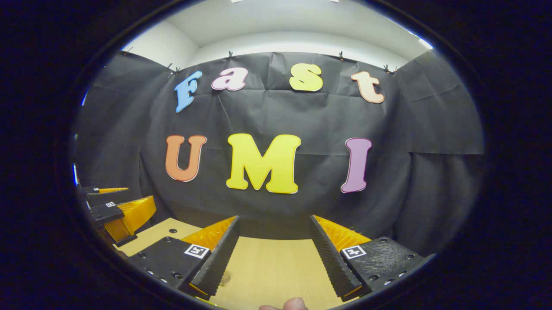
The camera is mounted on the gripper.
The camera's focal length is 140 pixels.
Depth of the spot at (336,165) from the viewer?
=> From the look of it, the spot at (336,165) is 0.627 meters from the camera.
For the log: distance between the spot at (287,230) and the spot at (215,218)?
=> The Euclidean distance from the spot at (287,230) to the spot at (215,218) measures 0.413 meters.
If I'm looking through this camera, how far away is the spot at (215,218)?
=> Along the camera's viewing axis, the spot at (215,218) is 0.723 meters out.
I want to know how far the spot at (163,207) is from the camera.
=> The range from the camera to the spot at (163,207) is 0.631 meters.
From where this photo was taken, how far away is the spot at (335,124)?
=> From the viewpoint of this photo, the spot at (335,124) is 0.626 meters away.
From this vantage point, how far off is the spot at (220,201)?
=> In this image, the depth of the spot at (220,201) is roughly 0.694 meters.
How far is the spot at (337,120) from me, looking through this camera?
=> From the viewpoint of this photo, the spot at (337,120) is 0.625 meters away.
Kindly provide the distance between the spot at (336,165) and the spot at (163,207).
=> The distance separating the spot at (336,165) and the spot at (163,207) is roughly 1.010 meters.
